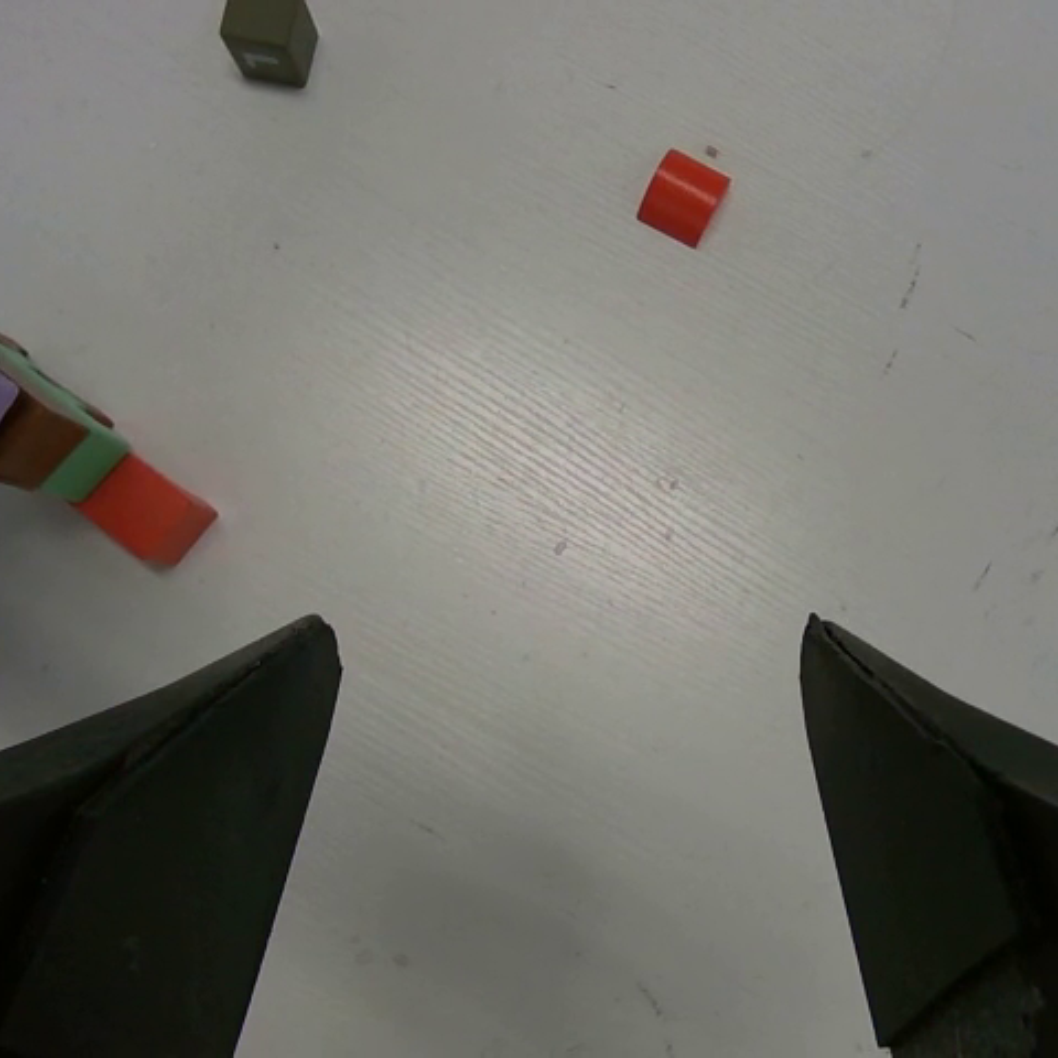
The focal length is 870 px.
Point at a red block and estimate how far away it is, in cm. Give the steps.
Location: (155, 519)
Edge pixels: (106, 478), (190, 546)
Apparent size = √((190 - 106)² + (546 - 478)²) = 108 px
Real size ≈ 4.1 cm
Depth = focal length · real size / apparent size = 870 · 4.1 / 108 = 33.0 cm
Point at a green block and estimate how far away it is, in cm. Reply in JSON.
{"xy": [102, 450], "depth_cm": 32.4}
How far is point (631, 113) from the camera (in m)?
0.399
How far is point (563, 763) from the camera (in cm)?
36.3
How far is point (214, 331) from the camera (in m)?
0.376
